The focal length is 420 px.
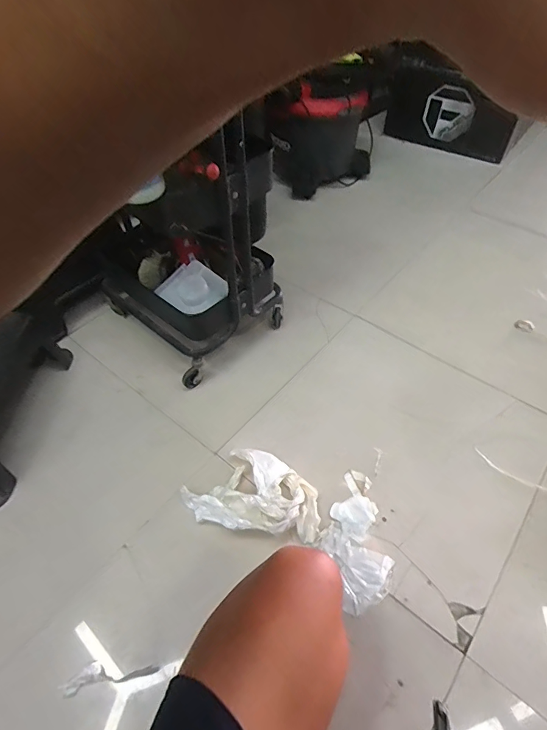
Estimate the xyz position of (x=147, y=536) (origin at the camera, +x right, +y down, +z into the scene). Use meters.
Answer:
(-0.259, 0.351, 0.862)

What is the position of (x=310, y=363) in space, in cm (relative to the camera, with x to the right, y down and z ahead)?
(10.4, -0.4, 117.3)

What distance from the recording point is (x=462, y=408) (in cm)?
108.2

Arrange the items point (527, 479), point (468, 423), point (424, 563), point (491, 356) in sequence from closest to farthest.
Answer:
point (424, 563), point (527, 479), point (468, 423), point (491, 356)

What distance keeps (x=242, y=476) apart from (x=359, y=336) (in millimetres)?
540

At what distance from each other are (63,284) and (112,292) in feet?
0.582

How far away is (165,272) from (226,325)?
21.9 centimetres

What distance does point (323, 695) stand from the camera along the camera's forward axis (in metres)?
0.467

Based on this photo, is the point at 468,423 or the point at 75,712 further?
the point at 468,423

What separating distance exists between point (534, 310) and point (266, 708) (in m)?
1.266

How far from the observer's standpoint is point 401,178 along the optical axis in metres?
1.808

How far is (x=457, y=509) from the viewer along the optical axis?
91.9cm

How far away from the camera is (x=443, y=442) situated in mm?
1028

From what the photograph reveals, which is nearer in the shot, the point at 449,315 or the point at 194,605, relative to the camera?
the point at 194,605

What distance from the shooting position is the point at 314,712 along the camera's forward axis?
0.456 metres

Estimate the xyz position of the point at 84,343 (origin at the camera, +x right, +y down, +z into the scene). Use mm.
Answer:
(-560, -64, 1245)

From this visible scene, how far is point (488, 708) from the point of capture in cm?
68.9

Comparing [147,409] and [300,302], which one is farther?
[300,302]

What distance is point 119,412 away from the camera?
3.378ft

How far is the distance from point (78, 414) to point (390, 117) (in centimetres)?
200.1

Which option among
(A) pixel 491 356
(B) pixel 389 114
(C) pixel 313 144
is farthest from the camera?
(B) pixel 389 114

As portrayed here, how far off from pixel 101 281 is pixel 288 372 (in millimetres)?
693

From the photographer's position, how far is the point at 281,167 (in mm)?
1630
